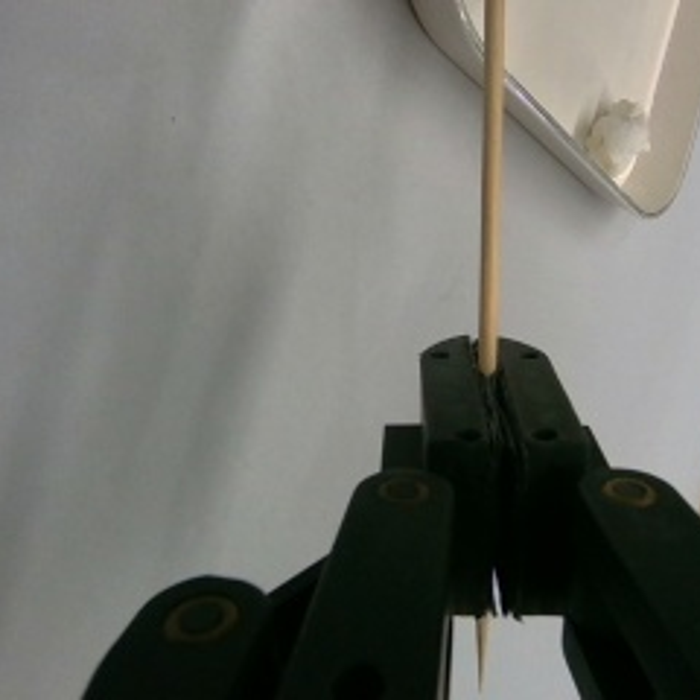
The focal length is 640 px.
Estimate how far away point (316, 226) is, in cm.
13.4
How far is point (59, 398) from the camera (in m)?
0.101
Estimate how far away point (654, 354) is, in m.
0.293
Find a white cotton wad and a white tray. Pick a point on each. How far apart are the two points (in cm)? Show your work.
White cotton wad: at (616, 141), depth ≈ 19.4 cm
White tray: at (599, 51), depth ≈ 20.2 cm
Gap in the image plane ≈ 3.2 cm
Depth gap = 20.2 - 19.4 = 0.8 cm
Total distance = √(gap in the image plane² + depth gap²) = √(3.2² + 0.8²) = 3.3 cm
